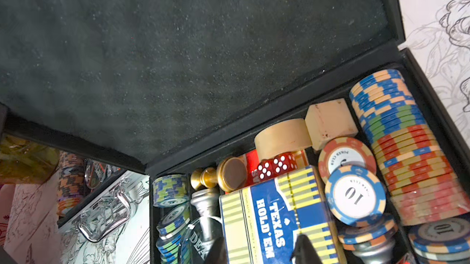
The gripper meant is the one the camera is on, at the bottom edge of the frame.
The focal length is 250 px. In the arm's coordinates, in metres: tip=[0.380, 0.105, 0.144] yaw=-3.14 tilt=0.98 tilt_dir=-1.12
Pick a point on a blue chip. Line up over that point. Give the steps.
Blue chip: pixel (354, 195)
Going straight down, the gripper lands at: (334, 236)
Error right in the image ≈ 0.015 m
Error up in the image ≈ 0.025 m
Image right, in the arm's axes = (cos(yaw), sin(yaw)) = (cos(-3.14), sin(-3.14)) = (-1.000, -0.002)
Image up, in the arm's axes = (-sin(yaw), cos(yaw)) = (0.002, -1.000)
Move = error right * image right + error up * image up = 0.015 * (-1.000, -0.002) + 0.025 * (0.002, -1.000) = (-0.015, -0.025) m
Goal = tip + move = (0.380, 0.105) + (-0.015, -0.025) = (0.365, 0.080) m
Length of the move = sqrt((-0.015)^2 + (-0.025)^2) = 0.029 m
Already lined up (within 0.02 m)? 0.029 >= 0.02, so no
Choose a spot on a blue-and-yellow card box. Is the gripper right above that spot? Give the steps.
Blue-and-yellow card box: pixel (272, 228)
Going straight down, the gripper lands at: (334, 236)
Error right in the image ≈ -0.046 m
Error up in the image ≈ 0.003 m
Image right, in the arm's axes = (cos(yaw), sin(yaw)) = (cos(-3.14), sin(-3.14)) = (-1.000, -0.002)
Image up, in the arm's axes = (-sin(yaw), cos(yaw)) = (0.002, -1.000)
Move = error right * image right + error up * image up = -0.046 * (-1.000, -0.002) + 0.003 * (0.002, -1.000) = (0.046, -0.003) m
Goal = tip + move = (0.380, 0.105) + (0.046, -0.003) = (0.426, 0.102) m
Length of the move = sqrt(0.046^2 + (-0.003)^2) = 0.046 m
Lined up (within 0.02 m)? 0.046 >= 0.02, so no
